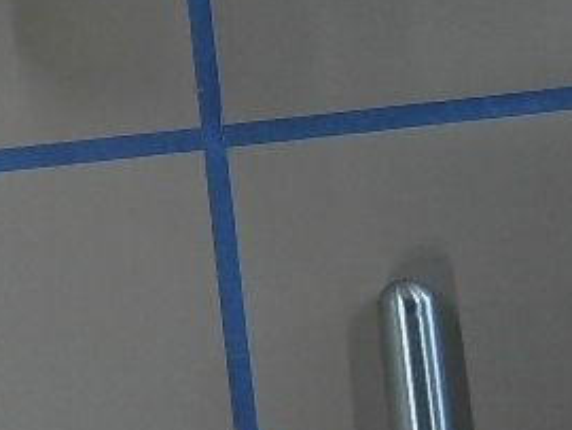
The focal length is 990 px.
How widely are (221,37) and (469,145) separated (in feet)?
0.378

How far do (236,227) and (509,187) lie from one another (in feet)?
0.384

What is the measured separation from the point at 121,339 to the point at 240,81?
121 millimetres

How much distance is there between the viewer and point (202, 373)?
1.380 feet

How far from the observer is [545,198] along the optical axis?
0.431 meters

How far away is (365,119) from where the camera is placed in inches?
16.69

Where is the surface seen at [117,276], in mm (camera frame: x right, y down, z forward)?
(-71, 26, 417)

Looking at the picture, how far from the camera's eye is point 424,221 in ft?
1.401

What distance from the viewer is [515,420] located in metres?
0.432

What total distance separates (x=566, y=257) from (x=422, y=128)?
0.266ft

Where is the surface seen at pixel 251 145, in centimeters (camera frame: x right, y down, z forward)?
(-1.5, -3.0, 42.0)

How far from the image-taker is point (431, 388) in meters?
0.412

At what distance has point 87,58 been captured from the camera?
41.4 centimetres

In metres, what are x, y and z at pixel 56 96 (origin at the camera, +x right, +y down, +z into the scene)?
(-0.098, -0.051, 0.413)

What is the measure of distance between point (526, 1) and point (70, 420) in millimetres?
263

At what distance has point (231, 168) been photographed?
16.53 inches

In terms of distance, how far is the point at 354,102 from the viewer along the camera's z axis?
1.389 feet

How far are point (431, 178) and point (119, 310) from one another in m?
0.143
